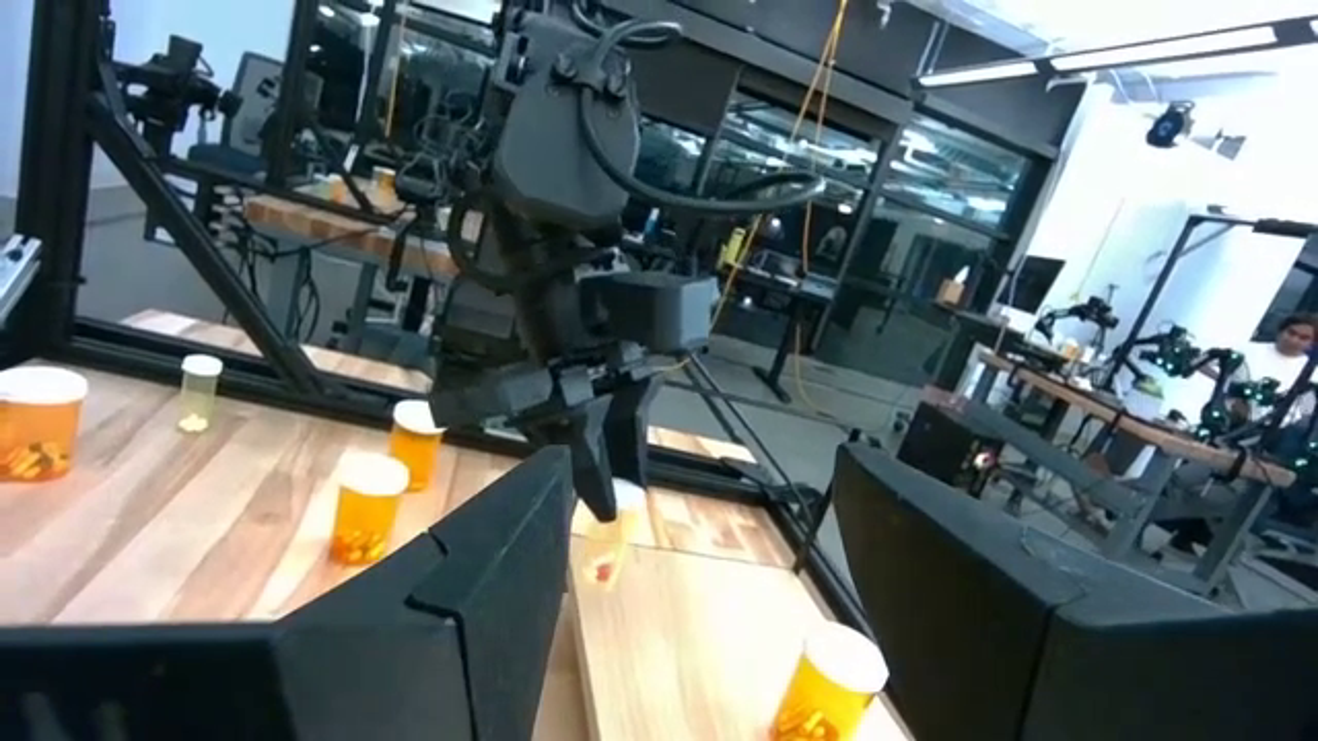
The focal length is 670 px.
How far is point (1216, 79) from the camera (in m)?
4.252
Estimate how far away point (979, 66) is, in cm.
420.5
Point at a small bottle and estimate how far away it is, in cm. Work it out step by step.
Pixel: (202, 367)
Endpoints: (189, 432), (204, 355)
Size in the image = sqrt((204 - 189)**2 + (432 - 355)**2) = 78 px
True size ~ 6.7 cm
Depth = focal length * true size / size in the image = 670 * 6.7 / 78 = 57.6 cm
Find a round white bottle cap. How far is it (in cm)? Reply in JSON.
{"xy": [373, 474], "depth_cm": 46.2}
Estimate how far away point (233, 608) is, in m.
0.393
